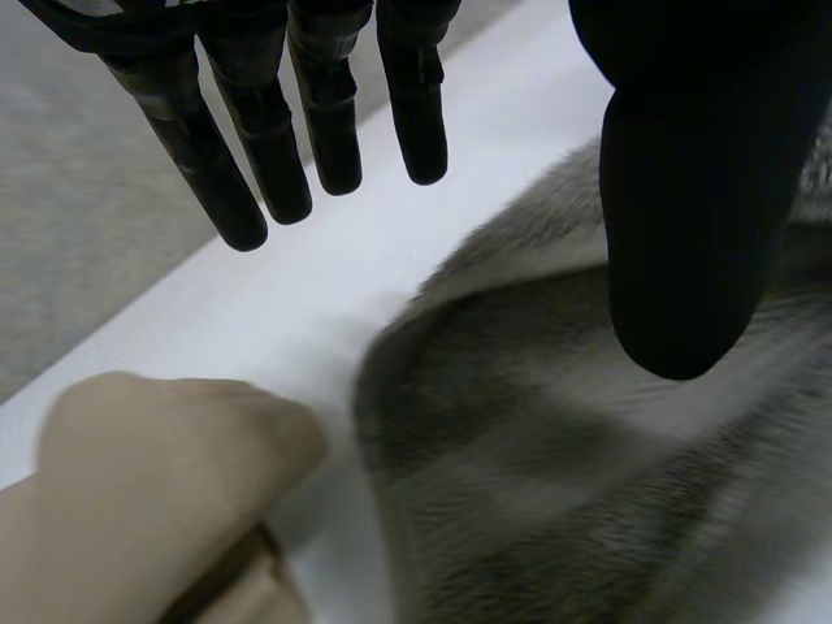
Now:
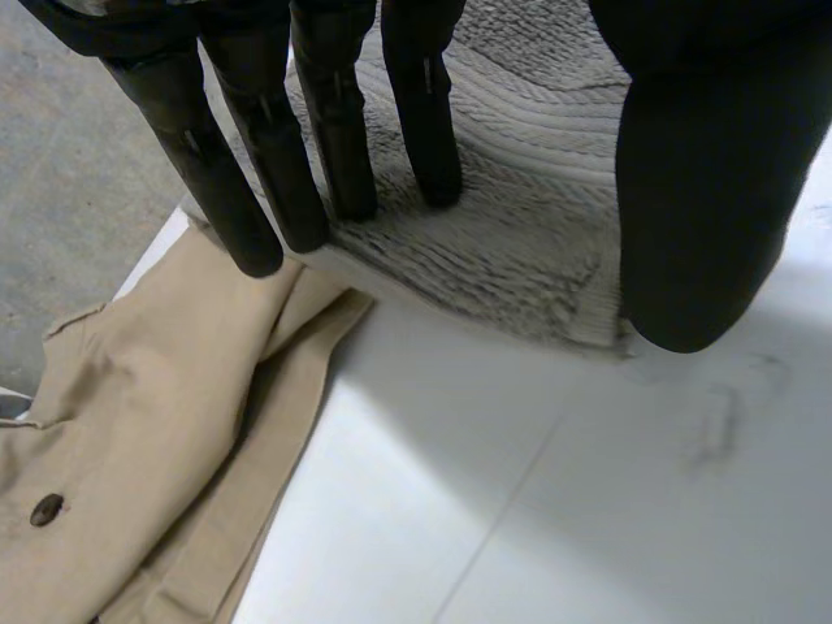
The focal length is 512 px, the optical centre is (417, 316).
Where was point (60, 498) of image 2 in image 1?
out of view
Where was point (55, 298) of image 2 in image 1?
out of view
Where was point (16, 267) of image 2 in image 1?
out of view
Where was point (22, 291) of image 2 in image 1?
out of view
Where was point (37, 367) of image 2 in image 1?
out of view
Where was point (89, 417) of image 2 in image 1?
out of view
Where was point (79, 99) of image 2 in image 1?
out of view
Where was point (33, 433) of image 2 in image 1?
out of view
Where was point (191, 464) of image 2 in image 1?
out of view
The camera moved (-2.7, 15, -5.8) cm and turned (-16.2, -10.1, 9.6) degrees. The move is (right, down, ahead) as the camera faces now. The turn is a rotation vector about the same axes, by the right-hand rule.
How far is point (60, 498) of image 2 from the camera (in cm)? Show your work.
Same point in image 1: out of view, so can't triangulate
Depth by eye ≈ 24.2 cm
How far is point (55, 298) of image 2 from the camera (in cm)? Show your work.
Same point in image 1: out of view, so can't triangulate
Depth by eye ≈ 51.7 cm
